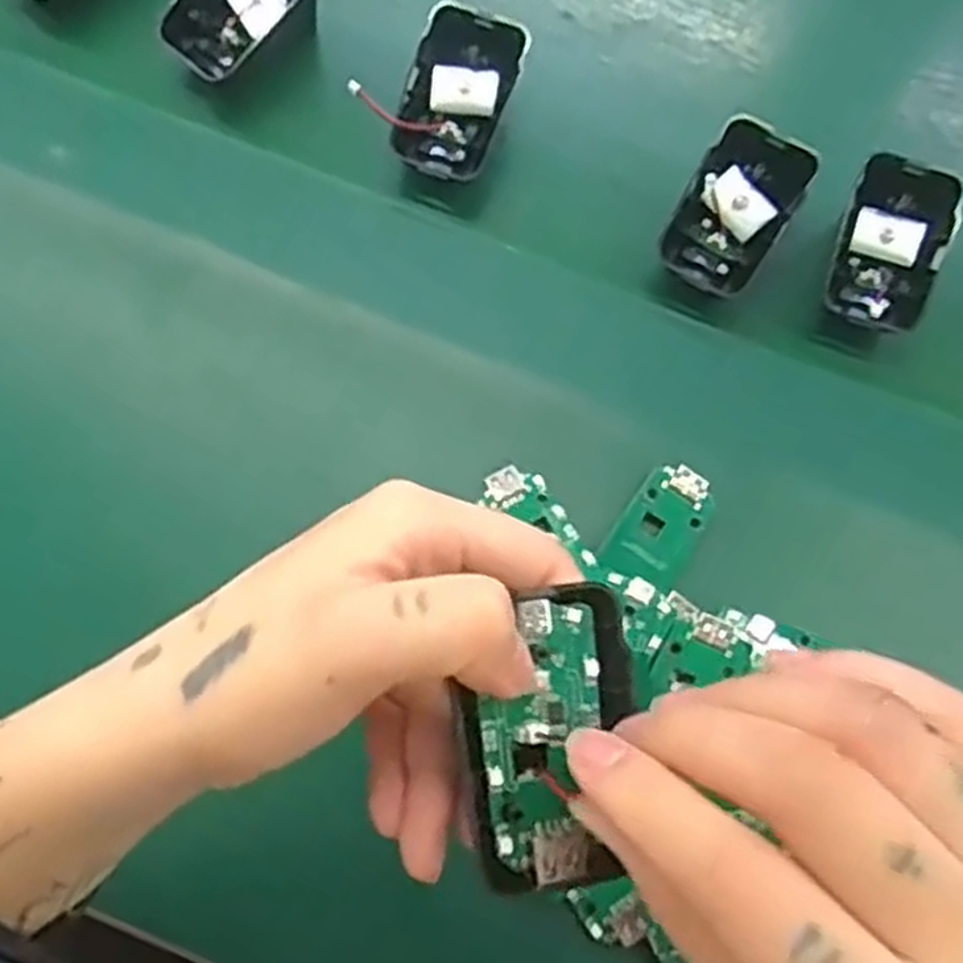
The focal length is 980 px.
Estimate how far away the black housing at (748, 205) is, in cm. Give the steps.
Edge pixels: (777, 134), (692, 287)
Actual size ≈ 7.4 cm
Apparent size = sqrt((777 - 692)^2 + (287 - 134)^2) = 175 px
Distance = focal length * actual size / apparent size = 980 * 7.4 / 175 = 41.4 cm
